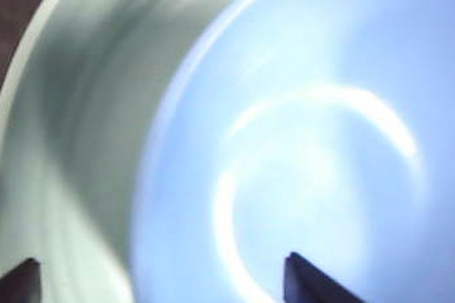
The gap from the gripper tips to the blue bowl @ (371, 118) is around 10 centimeters.
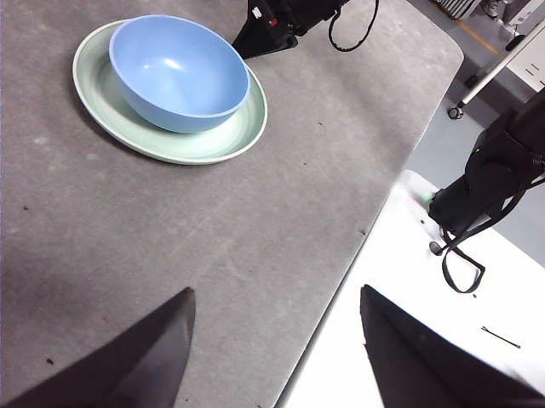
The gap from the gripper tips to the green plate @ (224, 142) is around 32 centimeters.
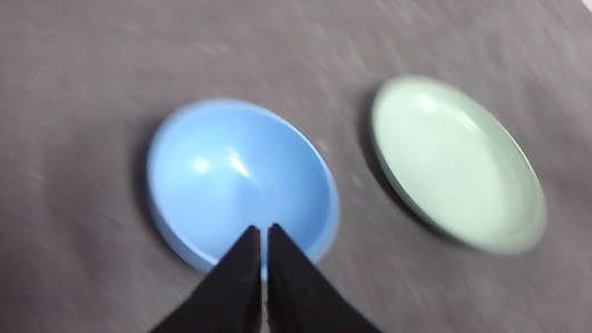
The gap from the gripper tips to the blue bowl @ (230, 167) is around 28 centimeters.
